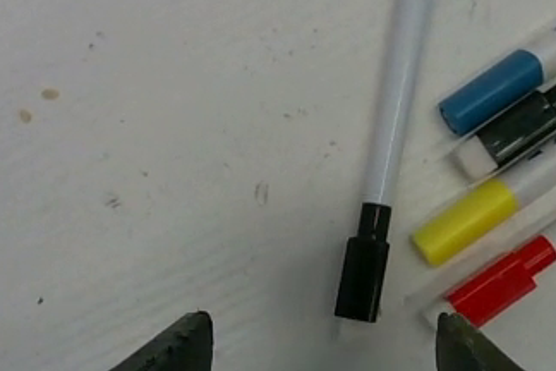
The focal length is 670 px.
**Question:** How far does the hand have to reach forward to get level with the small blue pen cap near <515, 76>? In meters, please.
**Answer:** 0.078 meters

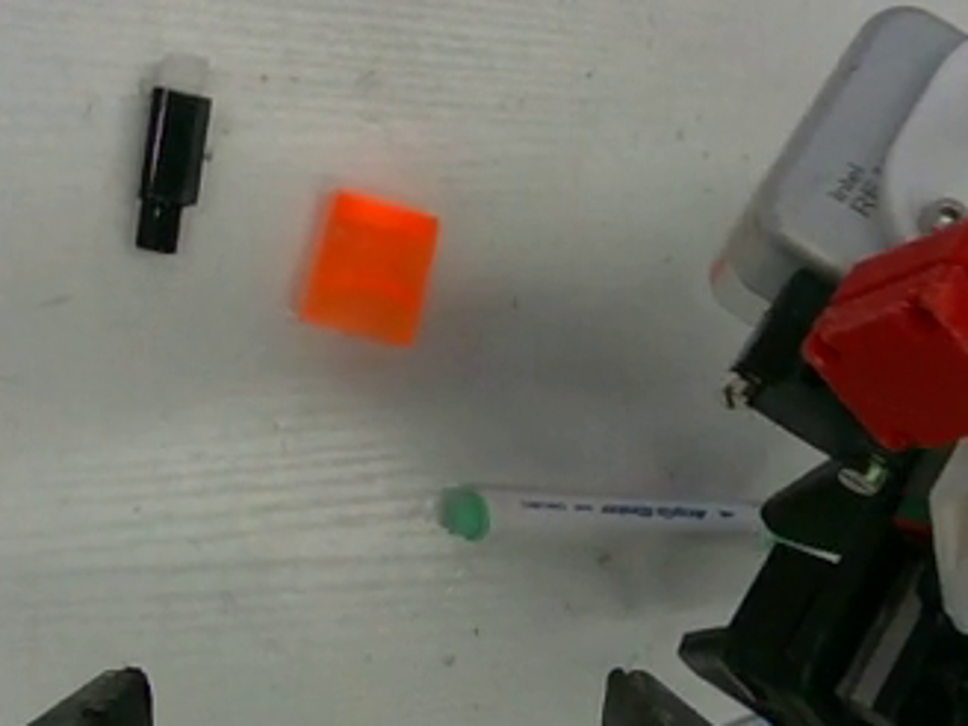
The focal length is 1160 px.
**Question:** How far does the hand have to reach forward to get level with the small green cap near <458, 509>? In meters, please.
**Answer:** 0.111 meters

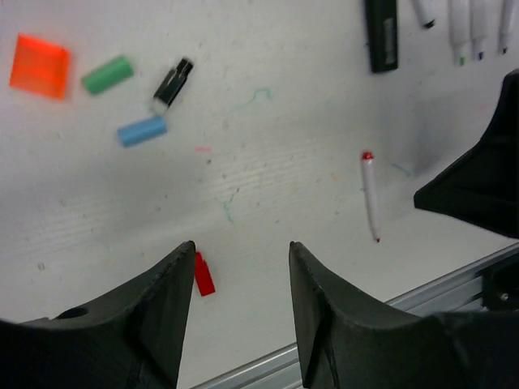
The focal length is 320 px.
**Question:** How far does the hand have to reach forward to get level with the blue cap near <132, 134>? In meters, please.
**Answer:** 0.088 meters

